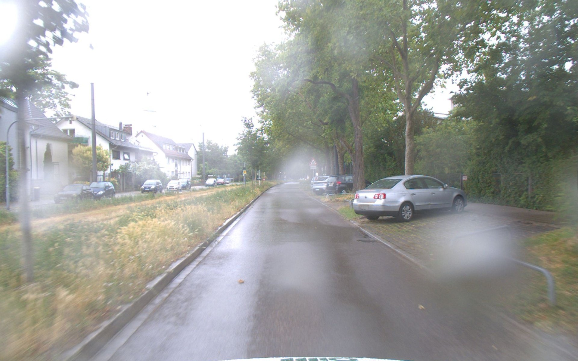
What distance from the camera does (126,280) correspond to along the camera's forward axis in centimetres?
603

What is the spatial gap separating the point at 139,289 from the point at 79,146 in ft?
228

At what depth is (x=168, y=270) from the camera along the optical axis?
23.8 ft

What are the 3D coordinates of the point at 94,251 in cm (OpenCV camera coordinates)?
(-274, 96, 668)

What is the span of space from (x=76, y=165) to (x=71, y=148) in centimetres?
1343

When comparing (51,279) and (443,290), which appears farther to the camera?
(443,290)

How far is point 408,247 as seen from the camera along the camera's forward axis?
11.0m

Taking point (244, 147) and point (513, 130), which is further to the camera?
point (244, 147)

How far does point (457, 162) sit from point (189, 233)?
22.6 meters

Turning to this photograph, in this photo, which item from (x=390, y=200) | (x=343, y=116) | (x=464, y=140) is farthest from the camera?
(x=343, y=116)

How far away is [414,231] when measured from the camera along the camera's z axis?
1349cm

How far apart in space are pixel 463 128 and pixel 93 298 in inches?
1163

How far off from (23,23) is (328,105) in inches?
1239

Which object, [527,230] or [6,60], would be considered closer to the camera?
[6,60]

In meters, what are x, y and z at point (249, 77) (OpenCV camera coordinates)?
(-4.38, -9.46, 48.21)

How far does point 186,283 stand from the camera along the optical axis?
7177 mm

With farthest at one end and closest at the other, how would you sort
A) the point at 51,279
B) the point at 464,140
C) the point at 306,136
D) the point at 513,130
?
the point at 306,136 → the point at 464,140 → the point at 513,130 → the point at 51,279

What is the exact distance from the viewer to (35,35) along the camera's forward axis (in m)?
5.43

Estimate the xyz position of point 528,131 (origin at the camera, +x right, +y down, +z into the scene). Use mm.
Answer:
(9123, -1715, 18890)

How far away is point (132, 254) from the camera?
22.7 feet

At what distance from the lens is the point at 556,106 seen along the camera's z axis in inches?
645

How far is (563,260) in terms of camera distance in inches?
299

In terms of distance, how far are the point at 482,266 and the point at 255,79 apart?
42.6 meters
